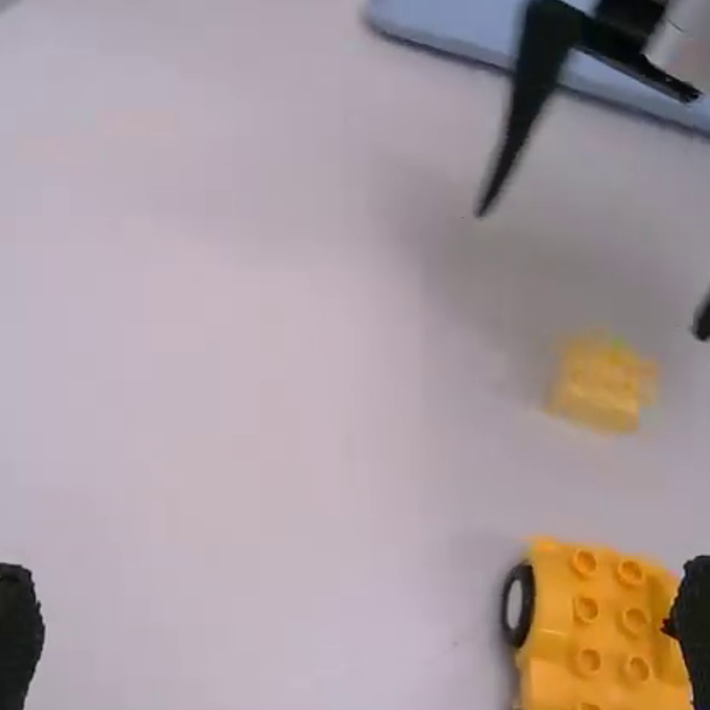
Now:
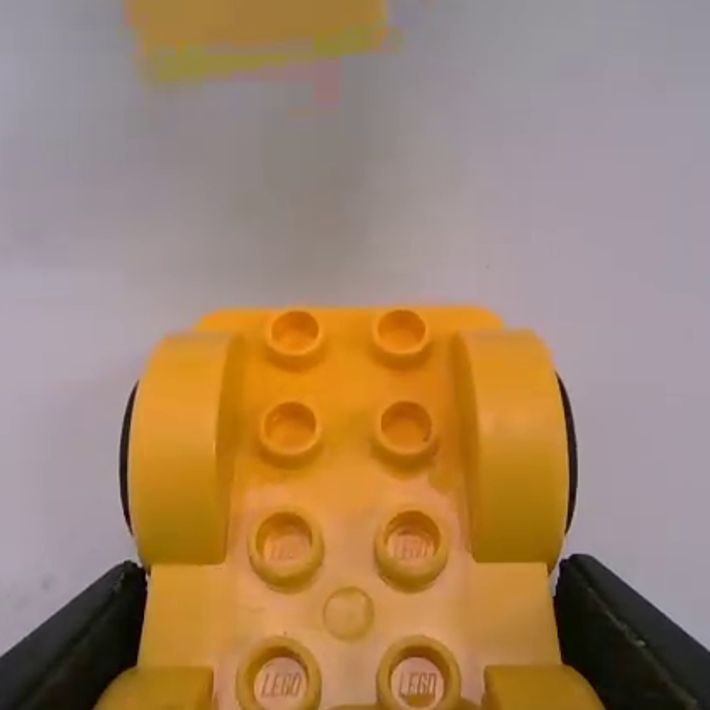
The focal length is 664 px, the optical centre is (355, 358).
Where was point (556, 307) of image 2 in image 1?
hidden
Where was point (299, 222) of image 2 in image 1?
[575, 481]
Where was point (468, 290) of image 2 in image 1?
[662, 551]
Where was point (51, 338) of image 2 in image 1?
[446, 513]
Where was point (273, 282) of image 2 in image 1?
[562, 515]
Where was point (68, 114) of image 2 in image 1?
[442, 363]
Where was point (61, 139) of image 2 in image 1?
[440, 381]
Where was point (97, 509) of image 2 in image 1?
[477, 619]
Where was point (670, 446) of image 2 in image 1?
out of view
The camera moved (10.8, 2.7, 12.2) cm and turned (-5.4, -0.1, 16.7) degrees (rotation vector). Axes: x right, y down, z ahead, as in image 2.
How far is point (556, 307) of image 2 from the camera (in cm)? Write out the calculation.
Same point in image 1: hidden, so can't triangulate
Depth by eye ≈ 13.1 cm
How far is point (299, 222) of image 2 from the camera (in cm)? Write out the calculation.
Same point in image 1: (575, 481)
Lens distortion: small
With the camera's turn undone = (575, 481) rotated by (5.4, 0.1, -16.7) degrees = (591, 350)
Shift in x = 591 − 299 = 292 px
Pixels from centre = 591 − 355 = 236 px
Depth = (focal length × move right − pixels from centre × move ahead) ÷ shift = (664 × 10.8 − 236 × 12.2) ÷ 292 = (7171.2 − 2879.2) ÷ 292 = 4292 ÷ 292 = 14.7 cm
